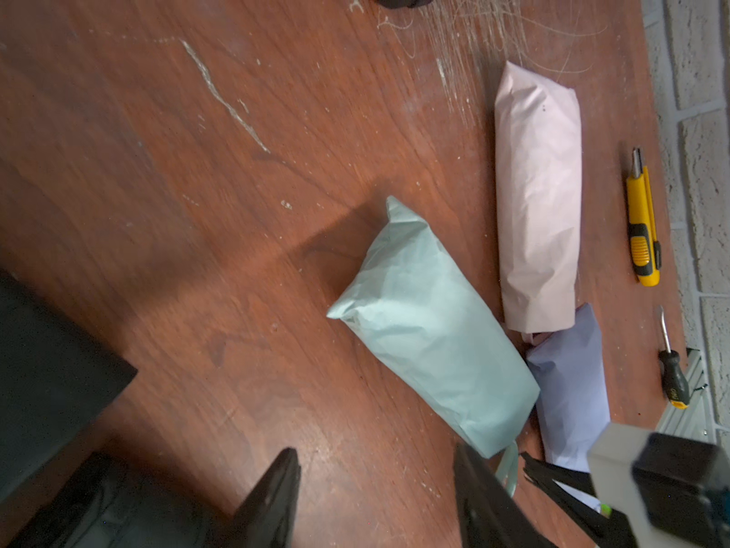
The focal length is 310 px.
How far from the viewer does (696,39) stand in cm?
34.9

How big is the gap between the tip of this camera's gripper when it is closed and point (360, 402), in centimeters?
9.5

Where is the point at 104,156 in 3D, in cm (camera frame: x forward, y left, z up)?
(13.0, 10.4, 4.4)

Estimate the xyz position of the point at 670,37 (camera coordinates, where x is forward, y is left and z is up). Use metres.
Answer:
(0.365, -0.374, 0.271)

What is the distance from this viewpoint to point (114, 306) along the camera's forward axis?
132mm

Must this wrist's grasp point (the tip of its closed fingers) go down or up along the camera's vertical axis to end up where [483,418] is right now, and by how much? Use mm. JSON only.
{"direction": "down", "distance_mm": 36}

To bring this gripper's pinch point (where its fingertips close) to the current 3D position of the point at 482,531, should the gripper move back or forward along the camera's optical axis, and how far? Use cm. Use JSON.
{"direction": "back", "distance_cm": 2.5}

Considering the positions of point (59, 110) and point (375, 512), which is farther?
point (375, 512)

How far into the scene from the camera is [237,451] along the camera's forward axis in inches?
6.09

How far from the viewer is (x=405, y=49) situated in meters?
0.195

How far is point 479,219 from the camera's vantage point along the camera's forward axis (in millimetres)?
230

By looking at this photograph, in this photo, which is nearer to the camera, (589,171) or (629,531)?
(629,531)

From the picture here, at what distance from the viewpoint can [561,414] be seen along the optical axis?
0.244 meters

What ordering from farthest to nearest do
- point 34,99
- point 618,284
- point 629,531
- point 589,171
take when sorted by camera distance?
point 618,284 → point 589,171 → point 629,531 → point 34,99

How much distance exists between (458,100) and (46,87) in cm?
21.3

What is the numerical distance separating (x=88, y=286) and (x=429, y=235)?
153mm

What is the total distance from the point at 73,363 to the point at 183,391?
47mm

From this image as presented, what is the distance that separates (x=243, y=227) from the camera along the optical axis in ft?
0.506

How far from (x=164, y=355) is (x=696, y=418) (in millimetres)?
742

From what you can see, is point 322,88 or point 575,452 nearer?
point 322,88

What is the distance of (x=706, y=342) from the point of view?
1.547 feet

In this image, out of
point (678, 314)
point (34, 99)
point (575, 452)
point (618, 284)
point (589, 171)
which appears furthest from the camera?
point (678, 314)

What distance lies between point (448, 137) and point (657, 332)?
42.6cm

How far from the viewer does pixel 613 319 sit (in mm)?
339

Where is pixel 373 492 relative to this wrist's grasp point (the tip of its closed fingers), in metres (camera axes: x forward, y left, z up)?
(0.099, -0.001, -0.078)

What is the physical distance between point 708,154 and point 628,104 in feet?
0.513

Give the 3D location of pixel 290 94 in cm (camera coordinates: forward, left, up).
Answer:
(16.4, 3.8, 8.6)
